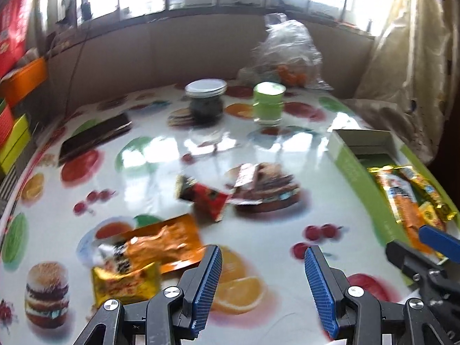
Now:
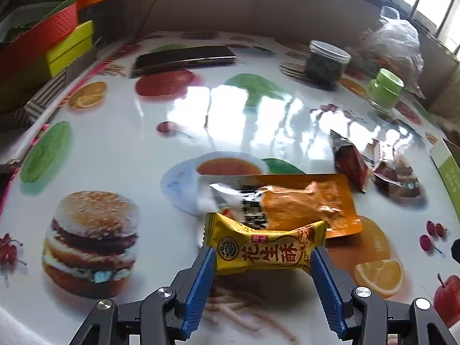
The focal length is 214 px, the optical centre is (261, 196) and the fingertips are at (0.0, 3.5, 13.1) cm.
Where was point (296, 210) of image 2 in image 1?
[148, 253]
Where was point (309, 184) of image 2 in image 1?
[161, 229]
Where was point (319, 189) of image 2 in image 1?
[168, 232]
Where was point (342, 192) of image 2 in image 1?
[189, 229]
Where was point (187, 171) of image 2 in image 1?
[90, 239]
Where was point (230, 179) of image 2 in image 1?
[109, 240]
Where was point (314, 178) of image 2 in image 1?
[165, 224]
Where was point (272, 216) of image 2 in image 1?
[133, 260]
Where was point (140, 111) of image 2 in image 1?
[64, 196]
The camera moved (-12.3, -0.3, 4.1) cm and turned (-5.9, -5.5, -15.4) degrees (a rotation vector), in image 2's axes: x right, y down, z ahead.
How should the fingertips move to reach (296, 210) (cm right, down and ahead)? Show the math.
Same point in image 1: (148, 253)
Lens distortion: too large to triangulate
Depth by eye: about 15.0 cm
Right of the camera = (x - centre x) * depth / focal length = (296 - 261) * 15.0 / 214 = 2.5 cm
Down from the camera = (y - centre y) * depth / focal length = (210 - 196) * 15.0 / 214 = 1.0 cm
From the fingertips = (right, down, depth) - fingertips = (2.5, 1.0, 15.0) - (0.0, 3.5, 13.1) = (2.5, -2.5, 1.9) cm
Between the fingers? no
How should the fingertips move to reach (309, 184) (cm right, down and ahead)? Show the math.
Same point in image 1: (161, 229)
Lens distortion: too large to triangulate
Depth by eye: about 16.7 cm
Right of the camera = (x - centre x) * depth / focal length = (309 - 261) * 16.7 / 214 = 3.7 cm
Down from the camera = (y - centre y) * depth / focal length = (184 - 196) * 16.7 / 214 = -0.9 cm
From the fingertips = (right, down, depth) - fingertips = (3.7, -0.9, 16.7) - (0.0, 3.5, 13.1) = (3.7, -4.4, 3.6) cm
Between the fingers? no
